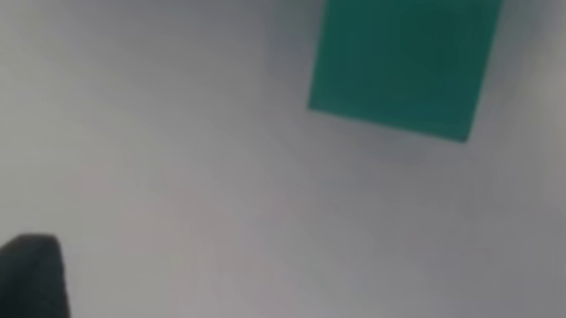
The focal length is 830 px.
<question>right shift needed to reach the teal cube? Answer yes or no.</question>
<answer>Yes.</answer>
<question>2in forward along the gripper axis — would that still leave it short of the teal cube? Answer yes or no.</question>
<answer>Yes.</answer>
<question>Tell me whether the teal cube is above or below the gripper axis in the wrist view, and how far. (in inches)</question>
<answer>up by 0.3</answer>
